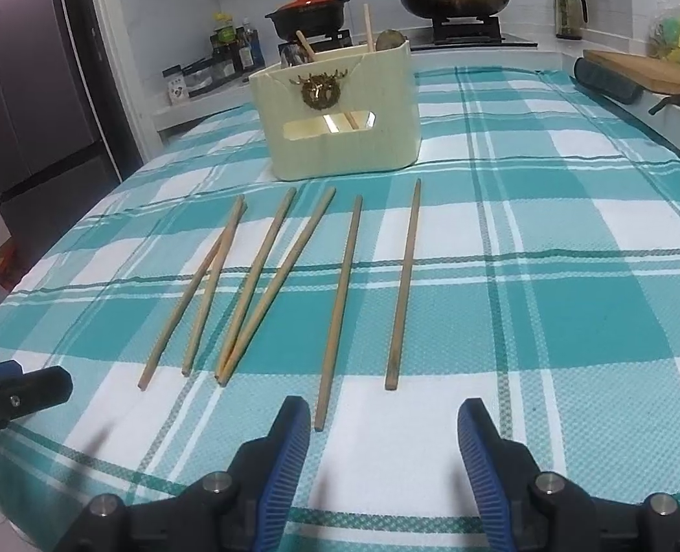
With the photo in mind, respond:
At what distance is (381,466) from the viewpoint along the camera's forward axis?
151 mm

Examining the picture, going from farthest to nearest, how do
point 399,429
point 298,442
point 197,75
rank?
point 197,75 > point 399,429 > point 298,442

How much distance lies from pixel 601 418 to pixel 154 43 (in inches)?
49.10

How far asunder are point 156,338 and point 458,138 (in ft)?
1.25

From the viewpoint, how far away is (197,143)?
28.34 inches

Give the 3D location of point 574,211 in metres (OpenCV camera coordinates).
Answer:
(0.183, -0.054, 0.271)

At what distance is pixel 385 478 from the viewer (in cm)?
14.5

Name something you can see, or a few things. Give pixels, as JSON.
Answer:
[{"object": "wooden cutting board", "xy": [673, 76]}, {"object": "fridge", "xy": [19, 66]}]

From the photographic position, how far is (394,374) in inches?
7.46

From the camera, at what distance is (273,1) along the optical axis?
3.911 feet

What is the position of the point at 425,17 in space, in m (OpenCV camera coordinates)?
(0.216, -0.723, 0.918)

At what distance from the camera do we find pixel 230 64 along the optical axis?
114.1 cm

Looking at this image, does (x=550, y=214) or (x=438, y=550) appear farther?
(x=550, y=214)

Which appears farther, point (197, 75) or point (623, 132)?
point (197, 75)

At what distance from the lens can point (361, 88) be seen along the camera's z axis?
347 millimetres

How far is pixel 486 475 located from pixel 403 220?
0.806 ft

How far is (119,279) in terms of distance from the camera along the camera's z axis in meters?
0.35

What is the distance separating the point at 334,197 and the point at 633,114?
432mm
